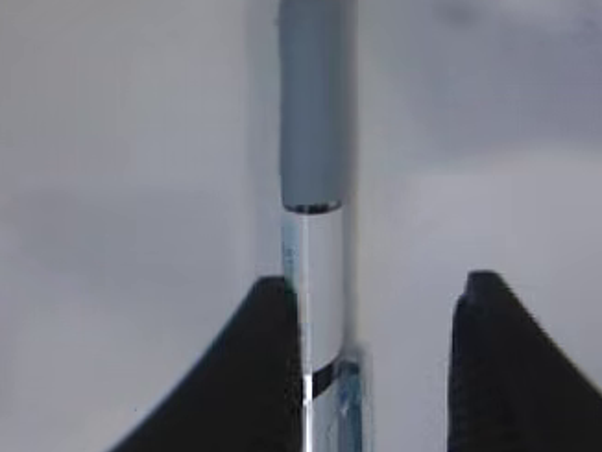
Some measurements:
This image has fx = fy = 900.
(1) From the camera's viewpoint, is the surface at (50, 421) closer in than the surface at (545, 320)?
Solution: No.
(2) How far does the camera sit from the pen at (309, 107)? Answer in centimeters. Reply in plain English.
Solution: It's about 16.2 cm away.
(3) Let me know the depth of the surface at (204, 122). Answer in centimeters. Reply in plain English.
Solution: 17.7 cm from the camera.
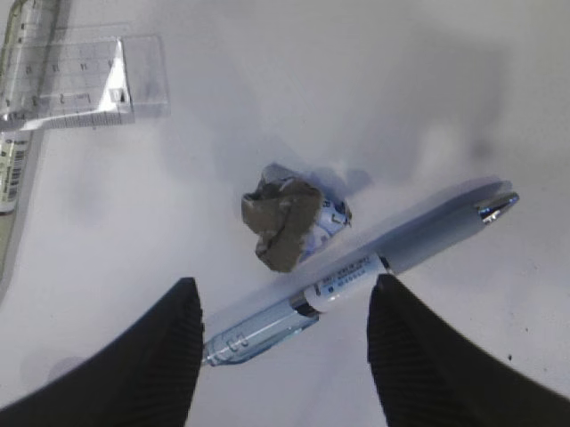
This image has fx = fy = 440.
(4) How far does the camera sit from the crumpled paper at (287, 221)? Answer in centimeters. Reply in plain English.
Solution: It's about 15.2 cm away.
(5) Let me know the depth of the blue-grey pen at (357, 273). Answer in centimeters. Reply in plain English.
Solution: 17.1 cm from the camera.
